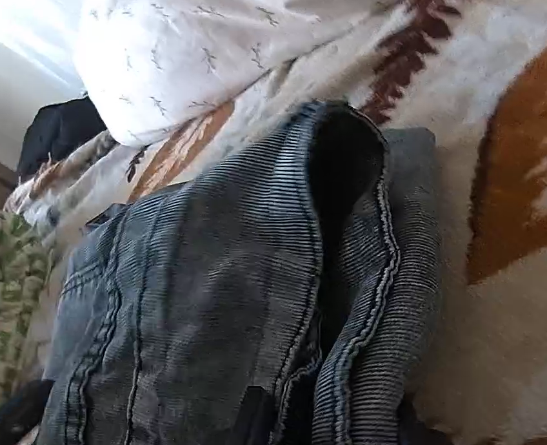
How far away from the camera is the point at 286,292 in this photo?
12.6 centimetres

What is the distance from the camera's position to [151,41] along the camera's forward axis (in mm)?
351

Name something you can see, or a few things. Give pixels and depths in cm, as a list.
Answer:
- pants (218, 317): 12.6 cm
- dark garment (57, 130): 58.8 cm

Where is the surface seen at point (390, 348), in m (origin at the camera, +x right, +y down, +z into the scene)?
(0.031, 0.033, 0.098)

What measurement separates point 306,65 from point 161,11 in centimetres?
15.0

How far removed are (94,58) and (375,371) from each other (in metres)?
0.479

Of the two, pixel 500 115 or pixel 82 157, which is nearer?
pixel 500 115

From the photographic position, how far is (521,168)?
139 mm

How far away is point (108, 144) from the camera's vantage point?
54.1 centimetres

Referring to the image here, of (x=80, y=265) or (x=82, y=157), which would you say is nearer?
(x=80, y=265)

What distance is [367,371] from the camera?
9.4 centimetres

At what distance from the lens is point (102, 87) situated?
43.1 centimetres

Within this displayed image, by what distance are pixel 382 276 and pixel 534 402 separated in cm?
6.3

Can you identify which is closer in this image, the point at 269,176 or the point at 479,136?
the point at 269,176

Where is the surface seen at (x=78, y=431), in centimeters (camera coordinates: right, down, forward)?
(-8.1, 7.8, 12.8)

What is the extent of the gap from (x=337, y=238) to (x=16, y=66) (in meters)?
1.120

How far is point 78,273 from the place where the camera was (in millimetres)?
217

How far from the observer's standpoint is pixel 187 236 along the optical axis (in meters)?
0.138
